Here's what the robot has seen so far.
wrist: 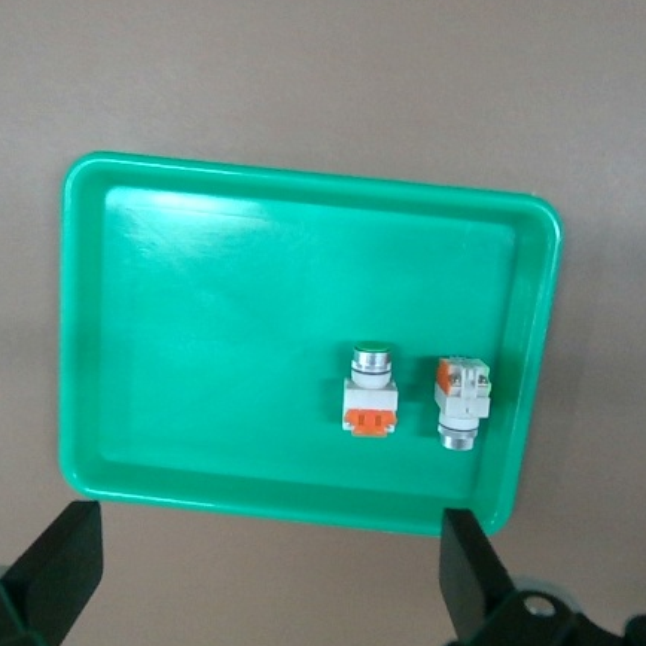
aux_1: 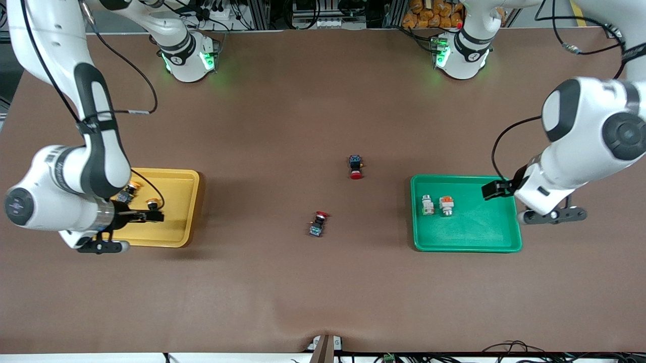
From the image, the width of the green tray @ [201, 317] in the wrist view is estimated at 34 cm.
